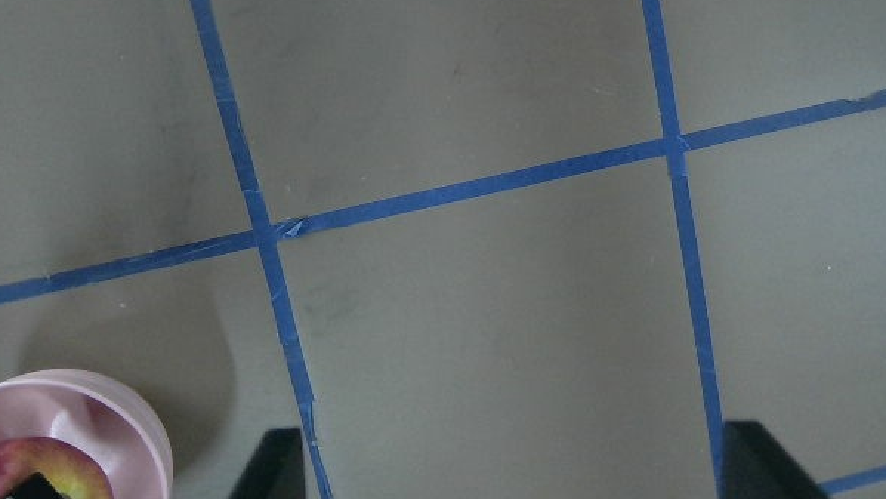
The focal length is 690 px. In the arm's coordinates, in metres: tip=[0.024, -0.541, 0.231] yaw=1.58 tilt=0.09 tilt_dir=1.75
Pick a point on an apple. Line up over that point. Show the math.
Apple: pixel (15, 458)
Where the gripper would land: (447, 260)
Gap right in the picture ≈ -0.214 m
Gap up in the picture ≈ -0.079 m
Picture right, in the arm's axes = (cos(yaw), sin(yaw)) = (cos(1.58), sin(1.58)) = (-0.009, 1.000)
Picture up, in the arm's axes = (-sin(yaw), cos(yaw)) = (-1.000, -0.009)
Move = gap right * picture right + gap up * picture up = -0.214 * (-0.009, 1.000) + (-0.079) * (-1.000, -0.009) = (0.081, -0.213) m
New position = tip + move = (0.024, -0.541) + (0.081, -0.213) = (0.105, -0.754) m
Distance to move = sqrt(0.081^2 + (-0.213)^2) = 0.228 m
Lined up to begin with (within 0.02 m)? 0.228 >= 0.02, so no
